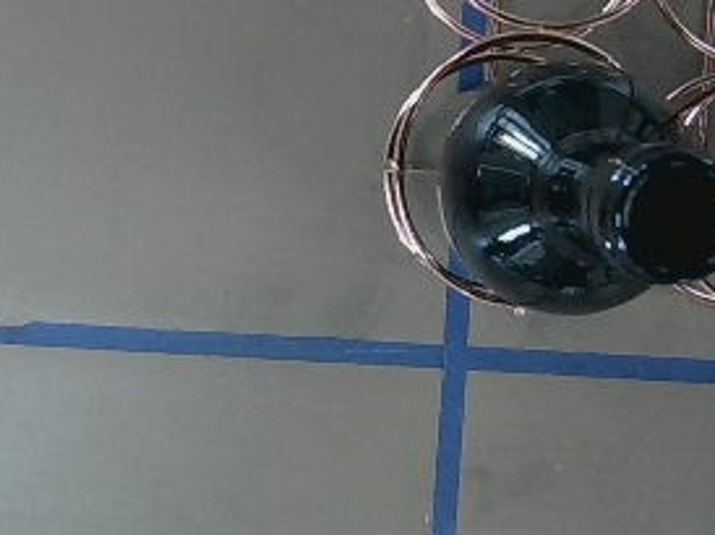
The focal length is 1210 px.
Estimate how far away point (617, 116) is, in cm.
32.3
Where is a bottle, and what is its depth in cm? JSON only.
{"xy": [580, 202], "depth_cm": 27.9}
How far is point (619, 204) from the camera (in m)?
0.240
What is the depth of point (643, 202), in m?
0.238
